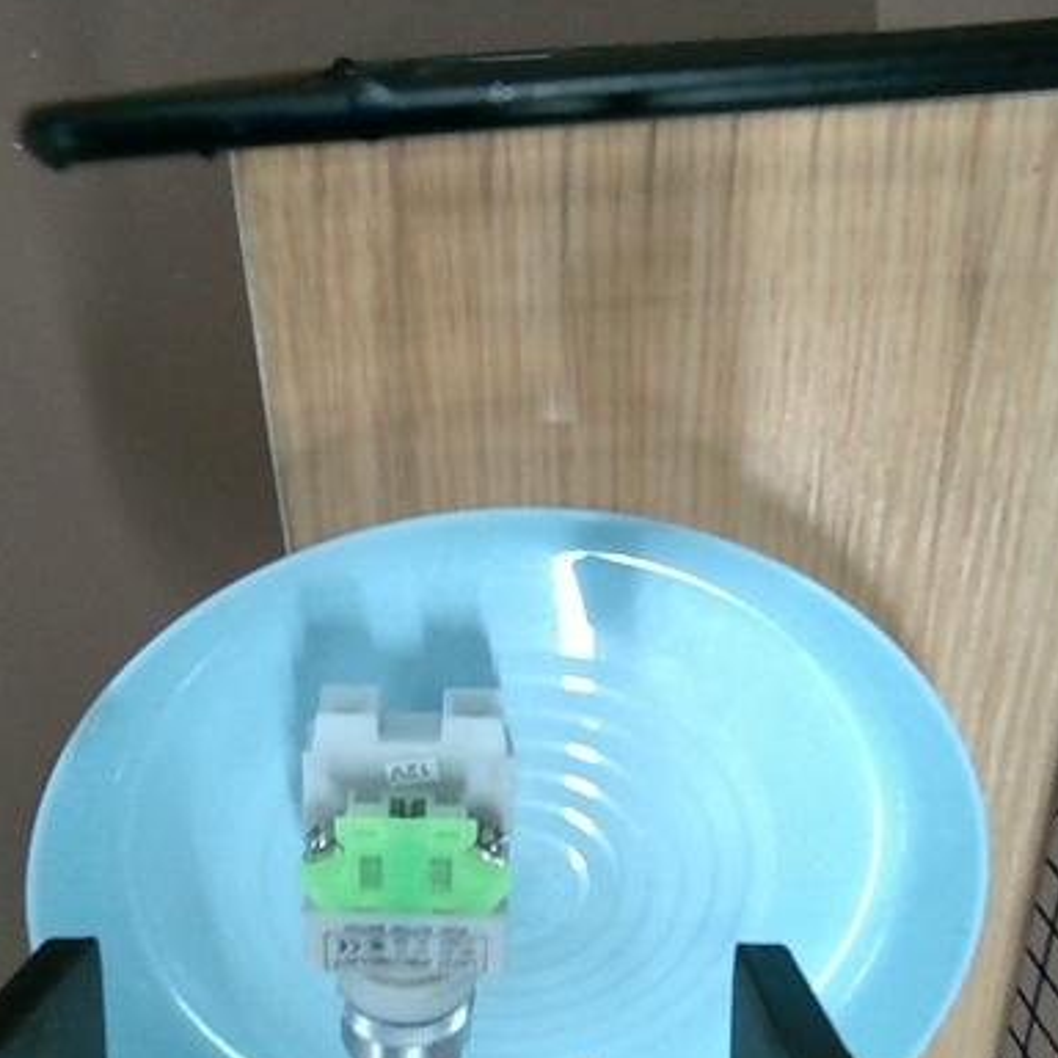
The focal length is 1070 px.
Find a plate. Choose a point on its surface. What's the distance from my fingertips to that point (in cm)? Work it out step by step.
Where the fingertips would meet: pixel (418, 1002), depth ≈ 16.4 cm
Plate: pixel (695, 808), depth ≈ 21.7 cm
Forward = object depth − fingertip depth = 21.7 − 16.4 = 5.3 cm
Right of the fingertips ≈ 5.3 cm
Down from the fingertips ≈ -2.0 cm
Total distance = √(forward² + right² + down²) = √(5.3² + 5.3² + (-2.0)²) = 7.8 cm
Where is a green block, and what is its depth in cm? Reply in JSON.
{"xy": [406, 863], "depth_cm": 18.3}
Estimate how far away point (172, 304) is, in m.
0.32
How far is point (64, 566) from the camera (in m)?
0.36
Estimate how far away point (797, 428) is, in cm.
18.6
